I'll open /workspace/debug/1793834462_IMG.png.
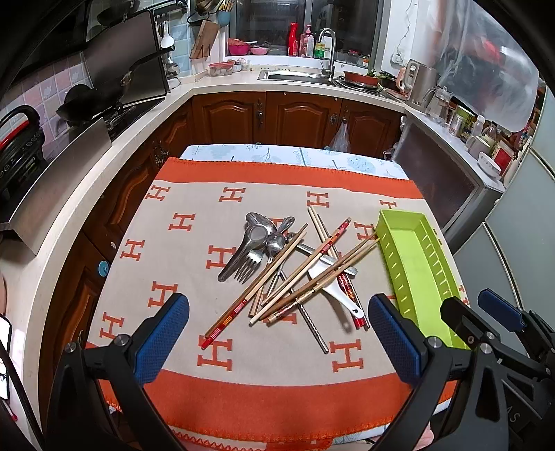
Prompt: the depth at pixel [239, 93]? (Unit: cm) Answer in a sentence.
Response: That's 81.9 cm.

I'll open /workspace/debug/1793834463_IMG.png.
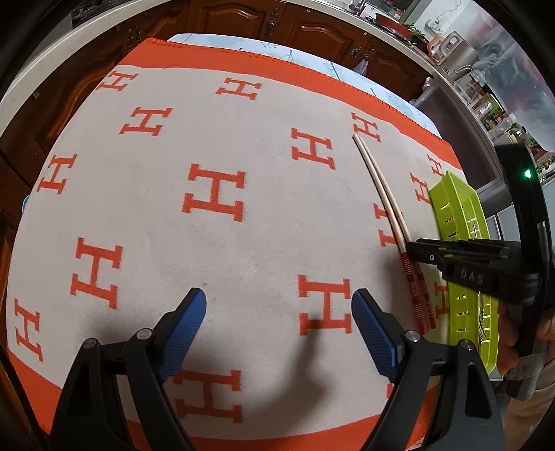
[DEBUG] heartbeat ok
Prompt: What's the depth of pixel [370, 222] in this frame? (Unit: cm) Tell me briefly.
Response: Close to 19.3 cm.

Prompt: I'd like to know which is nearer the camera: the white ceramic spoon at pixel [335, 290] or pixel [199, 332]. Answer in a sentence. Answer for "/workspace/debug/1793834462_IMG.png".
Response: Pixel [199, 332] is nearer the lens.

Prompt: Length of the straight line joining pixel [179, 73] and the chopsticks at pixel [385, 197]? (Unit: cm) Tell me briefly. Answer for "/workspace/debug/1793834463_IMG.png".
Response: roughly 29.8 cm

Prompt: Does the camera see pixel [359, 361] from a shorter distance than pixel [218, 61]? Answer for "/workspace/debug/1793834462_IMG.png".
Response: Yes.

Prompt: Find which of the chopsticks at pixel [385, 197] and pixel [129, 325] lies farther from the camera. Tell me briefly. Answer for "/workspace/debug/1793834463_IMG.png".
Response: The chopsticks at pixel [385, 197], by depth.

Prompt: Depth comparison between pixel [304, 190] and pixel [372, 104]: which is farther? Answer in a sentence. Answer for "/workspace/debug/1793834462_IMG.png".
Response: It would be pixel [372, 104].

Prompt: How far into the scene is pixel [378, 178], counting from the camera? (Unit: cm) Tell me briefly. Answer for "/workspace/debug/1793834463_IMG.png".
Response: Maybe 21.5 cm.

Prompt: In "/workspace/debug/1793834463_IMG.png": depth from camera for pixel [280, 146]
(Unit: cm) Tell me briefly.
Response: 19.2 cm, roughly.

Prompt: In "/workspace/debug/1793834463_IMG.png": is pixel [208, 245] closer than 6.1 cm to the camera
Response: No.

